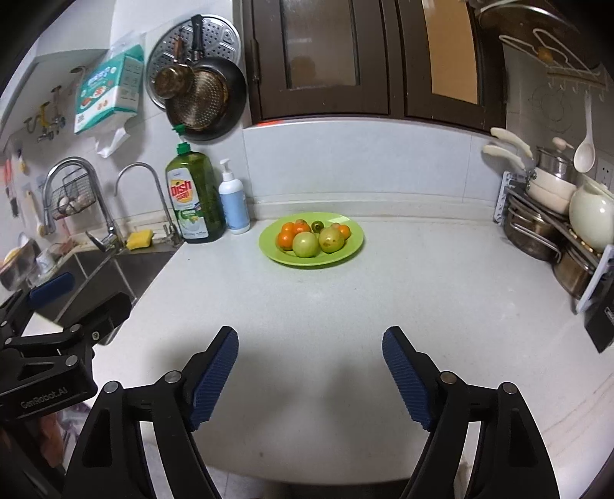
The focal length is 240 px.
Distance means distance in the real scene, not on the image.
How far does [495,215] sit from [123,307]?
2.675 ft

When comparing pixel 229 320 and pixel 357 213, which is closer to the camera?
pixel 229 320

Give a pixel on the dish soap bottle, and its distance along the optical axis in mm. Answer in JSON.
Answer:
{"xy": [194, 200], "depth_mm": 481}

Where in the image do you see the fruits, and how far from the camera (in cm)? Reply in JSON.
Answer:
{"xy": [313, 238], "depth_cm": 44.1}

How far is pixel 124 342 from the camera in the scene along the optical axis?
0.988ft

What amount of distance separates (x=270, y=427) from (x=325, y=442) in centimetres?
6.3

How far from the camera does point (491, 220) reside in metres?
0.563

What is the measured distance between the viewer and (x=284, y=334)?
321 mm

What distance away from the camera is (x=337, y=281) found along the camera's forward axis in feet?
1.328

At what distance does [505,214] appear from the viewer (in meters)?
0.511

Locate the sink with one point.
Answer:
(96, 276)

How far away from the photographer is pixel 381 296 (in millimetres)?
367

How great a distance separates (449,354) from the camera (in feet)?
0.865

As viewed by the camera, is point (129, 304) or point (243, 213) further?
point (243, 213)

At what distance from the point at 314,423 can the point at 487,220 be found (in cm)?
71.1

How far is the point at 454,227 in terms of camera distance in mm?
539

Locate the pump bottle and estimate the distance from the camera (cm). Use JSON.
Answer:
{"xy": [234, 207], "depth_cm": 52.9}

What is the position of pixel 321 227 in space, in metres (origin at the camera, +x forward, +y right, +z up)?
(0.521, 0.025, 0.082)

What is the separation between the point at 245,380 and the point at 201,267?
0.955ft

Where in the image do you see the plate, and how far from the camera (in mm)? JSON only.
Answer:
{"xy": [353, 246], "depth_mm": 457}

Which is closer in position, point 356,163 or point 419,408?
point 419,408

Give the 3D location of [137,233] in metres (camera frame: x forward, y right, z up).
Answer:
(0.614, -0.561, 0.098)
